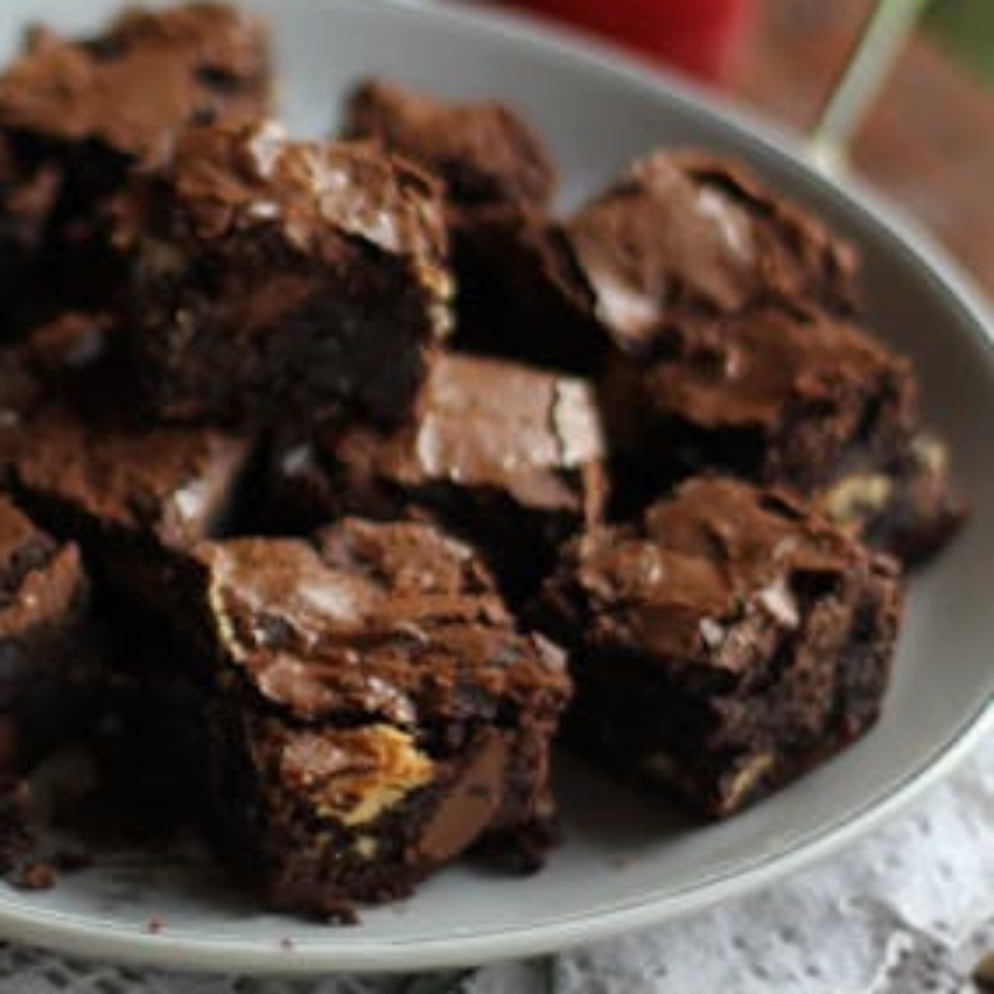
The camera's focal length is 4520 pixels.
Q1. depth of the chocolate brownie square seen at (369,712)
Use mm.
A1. 665 mm

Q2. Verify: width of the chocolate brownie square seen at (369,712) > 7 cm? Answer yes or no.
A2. no

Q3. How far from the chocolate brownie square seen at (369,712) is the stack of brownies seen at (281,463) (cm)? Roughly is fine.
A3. 7 cm

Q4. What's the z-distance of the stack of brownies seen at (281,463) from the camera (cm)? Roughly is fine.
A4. 72 cm

